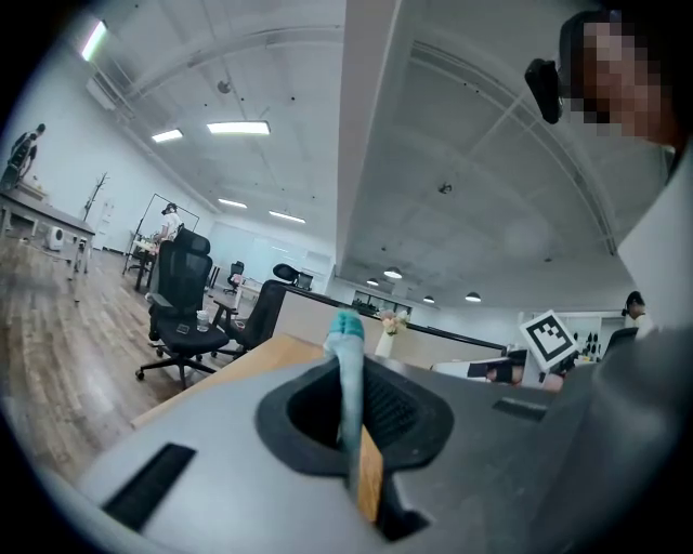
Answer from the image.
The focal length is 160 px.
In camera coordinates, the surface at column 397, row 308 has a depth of 646.2 cm.
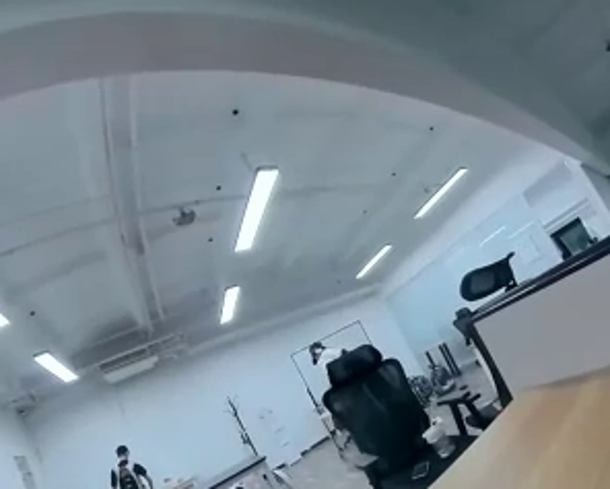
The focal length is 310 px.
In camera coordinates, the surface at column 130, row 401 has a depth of 474.4 cm.
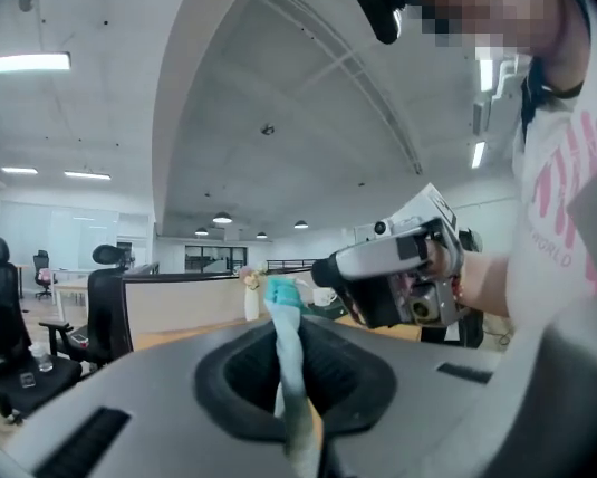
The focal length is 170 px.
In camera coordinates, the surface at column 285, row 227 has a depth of 608.7 cm.
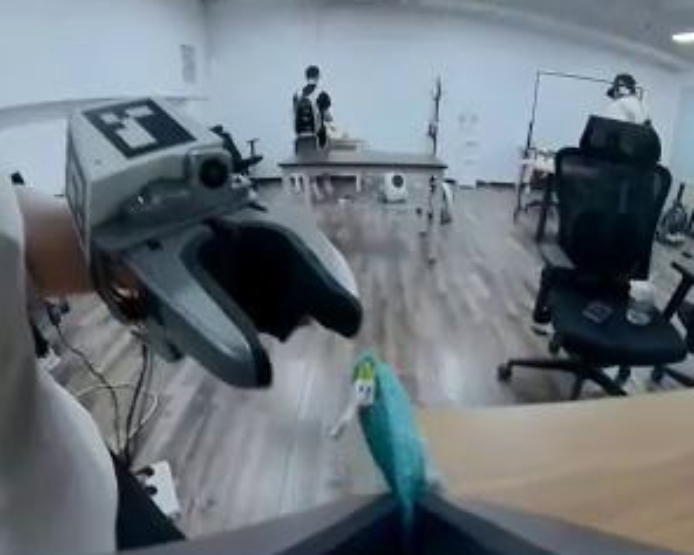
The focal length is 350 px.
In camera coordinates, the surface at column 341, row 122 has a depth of 527.2 cm.
